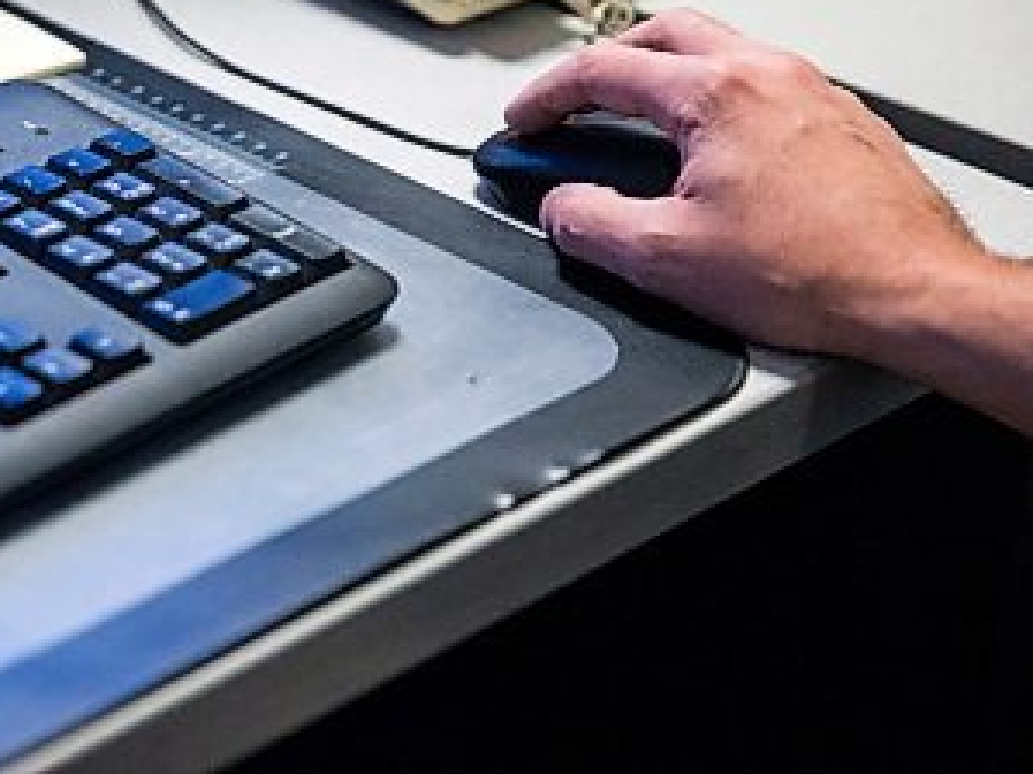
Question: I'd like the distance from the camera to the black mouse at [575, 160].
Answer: 1135 millimetres from the camera.

